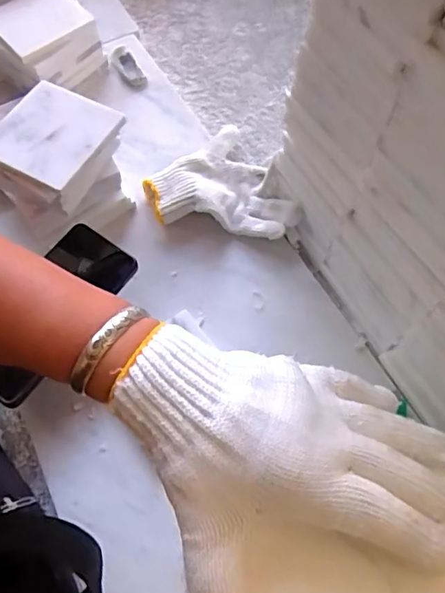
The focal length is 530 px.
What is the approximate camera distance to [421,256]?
0.382 meters

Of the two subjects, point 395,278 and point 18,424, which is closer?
point 395,278

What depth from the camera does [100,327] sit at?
0.888 ft

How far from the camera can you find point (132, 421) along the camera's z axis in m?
0.264

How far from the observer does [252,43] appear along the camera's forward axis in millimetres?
696

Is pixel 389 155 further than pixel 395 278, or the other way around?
pixel 395 278

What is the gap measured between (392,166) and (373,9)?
10.6cm

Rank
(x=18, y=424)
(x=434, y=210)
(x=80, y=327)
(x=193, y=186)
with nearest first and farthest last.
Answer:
(x=80, y=327) < (x=434, y=210) < (x=18, y=424) < (x=193, y=186)

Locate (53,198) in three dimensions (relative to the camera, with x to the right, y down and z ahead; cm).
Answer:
(-14.9, -8.6, 44.7)

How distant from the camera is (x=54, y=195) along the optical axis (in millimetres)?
442

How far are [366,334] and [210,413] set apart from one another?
0.973 feet

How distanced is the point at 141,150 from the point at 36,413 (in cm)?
30.8

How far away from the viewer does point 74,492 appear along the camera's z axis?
1.500 ft

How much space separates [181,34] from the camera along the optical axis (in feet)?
2.305

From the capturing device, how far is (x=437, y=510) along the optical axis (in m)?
0.274

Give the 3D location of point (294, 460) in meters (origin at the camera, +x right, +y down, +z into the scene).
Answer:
(0.032, 0.073, 0.253)

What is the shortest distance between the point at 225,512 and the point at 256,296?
29.3cm

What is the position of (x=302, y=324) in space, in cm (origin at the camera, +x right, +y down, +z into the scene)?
(7.5, 2.5, 52.0)

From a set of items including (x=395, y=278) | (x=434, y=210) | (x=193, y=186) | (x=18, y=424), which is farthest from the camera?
(x=193, y=186)

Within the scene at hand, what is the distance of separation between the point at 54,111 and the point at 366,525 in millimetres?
410

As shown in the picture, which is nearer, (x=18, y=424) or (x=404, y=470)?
(x=404, y=470)

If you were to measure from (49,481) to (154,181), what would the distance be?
11.92 inches

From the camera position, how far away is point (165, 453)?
10.13 inches
